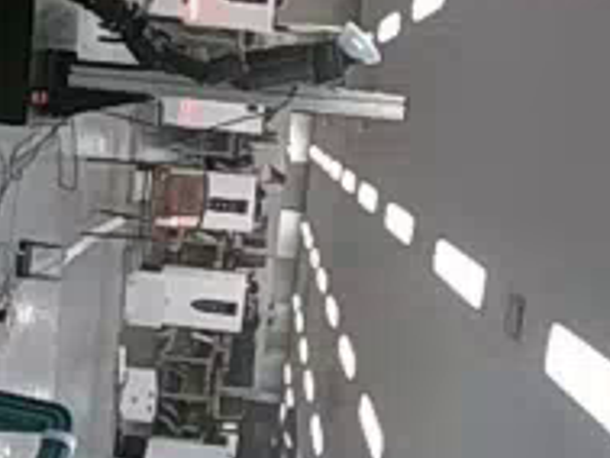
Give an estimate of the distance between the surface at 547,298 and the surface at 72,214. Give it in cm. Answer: 256.8cm
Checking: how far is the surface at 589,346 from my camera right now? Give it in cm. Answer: 320.7cm
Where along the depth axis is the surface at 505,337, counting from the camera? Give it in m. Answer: 3.984m
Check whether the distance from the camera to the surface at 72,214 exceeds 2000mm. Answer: yep
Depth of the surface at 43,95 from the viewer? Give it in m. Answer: 2.223m
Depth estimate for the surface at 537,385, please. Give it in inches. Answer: 142.9in
